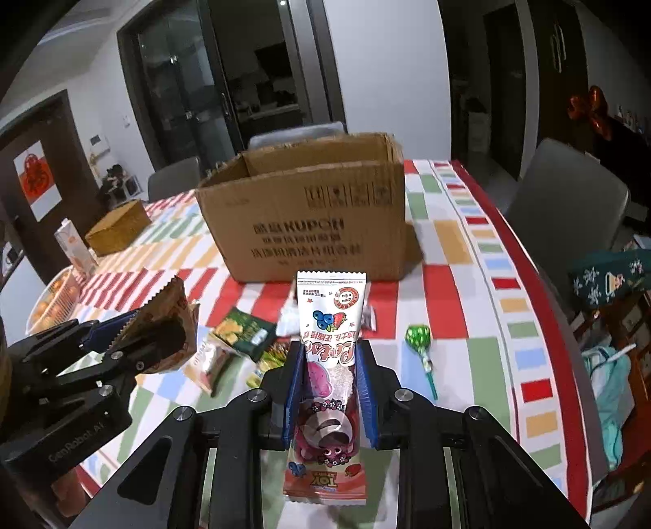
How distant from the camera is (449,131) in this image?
1097mm

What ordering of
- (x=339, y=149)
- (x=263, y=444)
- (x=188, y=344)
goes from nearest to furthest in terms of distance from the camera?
(x=263, y=444), (x=188, y=344), (x=339, y=149)

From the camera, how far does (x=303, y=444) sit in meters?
0.09

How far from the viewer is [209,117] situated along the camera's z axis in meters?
1.34

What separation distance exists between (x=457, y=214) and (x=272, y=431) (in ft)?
1.42

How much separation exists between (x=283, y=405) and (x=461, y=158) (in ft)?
11.01

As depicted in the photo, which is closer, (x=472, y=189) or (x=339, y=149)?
(x=339, y=149)

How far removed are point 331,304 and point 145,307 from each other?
0.10 meters

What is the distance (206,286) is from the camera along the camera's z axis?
1.167 feet

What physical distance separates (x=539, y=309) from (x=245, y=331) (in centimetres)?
35.3

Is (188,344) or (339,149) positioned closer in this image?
(188,344)

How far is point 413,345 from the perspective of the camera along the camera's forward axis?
224mm

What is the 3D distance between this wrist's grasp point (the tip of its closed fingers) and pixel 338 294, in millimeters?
30

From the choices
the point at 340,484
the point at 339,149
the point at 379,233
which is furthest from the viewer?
the point at 339,149

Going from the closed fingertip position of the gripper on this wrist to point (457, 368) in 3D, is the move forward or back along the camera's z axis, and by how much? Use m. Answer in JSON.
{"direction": "forward", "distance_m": 0.077}

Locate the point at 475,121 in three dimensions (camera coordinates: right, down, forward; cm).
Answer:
(189.9, -206.5, 235.1)

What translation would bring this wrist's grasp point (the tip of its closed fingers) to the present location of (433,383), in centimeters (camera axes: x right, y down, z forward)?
(9.3, 5.7, 7.0)

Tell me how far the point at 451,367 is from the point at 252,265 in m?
0.26

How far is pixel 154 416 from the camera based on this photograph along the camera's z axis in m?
0.21

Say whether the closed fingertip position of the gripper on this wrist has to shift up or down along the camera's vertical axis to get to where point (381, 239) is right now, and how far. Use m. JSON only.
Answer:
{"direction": "up", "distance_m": 0.079}

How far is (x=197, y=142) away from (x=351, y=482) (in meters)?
2.03

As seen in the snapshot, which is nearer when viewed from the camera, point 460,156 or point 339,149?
point 339,149

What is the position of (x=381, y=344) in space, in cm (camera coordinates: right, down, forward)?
(5.3, 6.4, 24.4)

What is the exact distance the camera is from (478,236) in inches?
13.23

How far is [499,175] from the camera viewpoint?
6.911 ft

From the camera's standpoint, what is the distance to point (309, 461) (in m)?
0.09

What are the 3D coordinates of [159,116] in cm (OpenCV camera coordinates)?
(-133.0, -127.8, 130.7)
